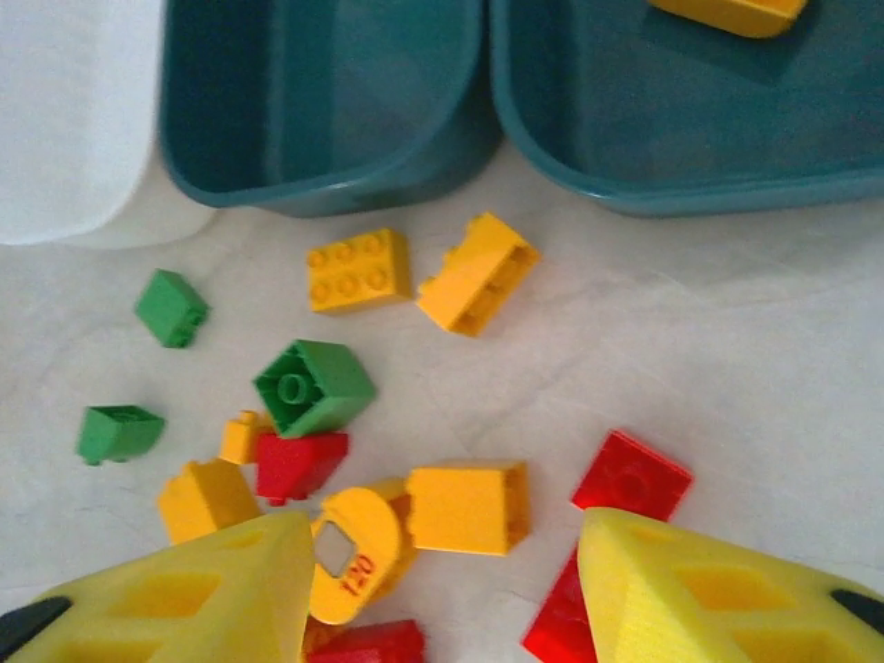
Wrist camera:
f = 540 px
Operator: If this photo were rotated 90 degrees clockwise, would the red lego at 630,477 end up above or below the yellow lego at 471,504?
Robot: Below.
Operator: If this photo were flipped left-to-right, would the red lego at 630,477 appear to the right or left of the yellow lego at 471,504?
Robot: Left.
